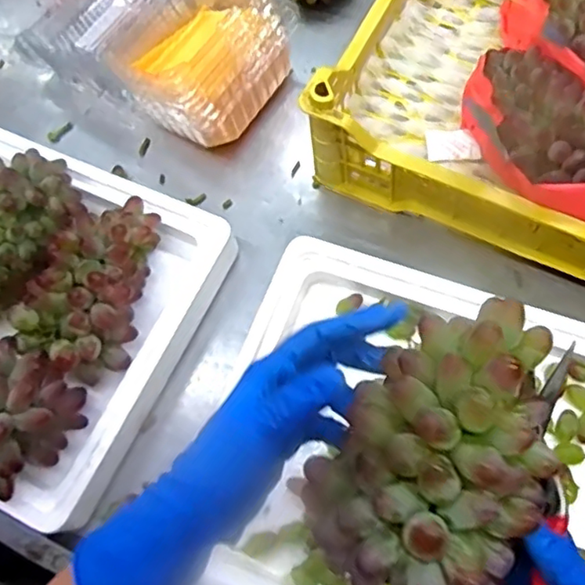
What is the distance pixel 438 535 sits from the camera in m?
0.25

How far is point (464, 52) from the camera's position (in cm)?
61.7

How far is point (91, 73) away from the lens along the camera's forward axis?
2.173 feet

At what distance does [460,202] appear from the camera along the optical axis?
0.56m

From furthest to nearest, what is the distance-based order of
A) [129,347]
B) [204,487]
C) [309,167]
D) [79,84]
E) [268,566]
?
[79,84]
[309,167]
[129,347]
[268,566]
[204,487]

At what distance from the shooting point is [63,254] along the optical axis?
538 millimetres

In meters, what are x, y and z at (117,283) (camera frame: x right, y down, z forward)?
(-0.150, -0.010, 0.535)

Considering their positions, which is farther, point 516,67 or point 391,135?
point 391,135

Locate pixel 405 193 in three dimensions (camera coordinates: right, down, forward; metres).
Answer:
(0.114, -0.101, 0.591)

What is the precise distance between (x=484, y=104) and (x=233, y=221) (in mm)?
278

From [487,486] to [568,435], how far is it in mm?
288

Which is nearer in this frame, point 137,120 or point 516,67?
point 516,67

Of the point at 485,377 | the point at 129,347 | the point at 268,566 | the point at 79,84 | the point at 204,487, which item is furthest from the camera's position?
the point at 79,84

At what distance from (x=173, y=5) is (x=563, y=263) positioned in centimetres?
50.3

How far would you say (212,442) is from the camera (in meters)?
0.31

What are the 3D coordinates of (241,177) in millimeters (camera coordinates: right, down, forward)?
(-56, -129, 662)

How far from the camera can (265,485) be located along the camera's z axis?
0.33 m

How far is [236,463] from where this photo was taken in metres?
0.32

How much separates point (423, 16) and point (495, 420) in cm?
50.9

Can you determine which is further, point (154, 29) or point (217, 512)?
point (154, 29)

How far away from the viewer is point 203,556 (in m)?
0.32

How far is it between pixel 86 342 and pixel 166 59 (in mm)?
329

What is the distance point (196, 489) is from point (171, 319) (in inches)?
10.30
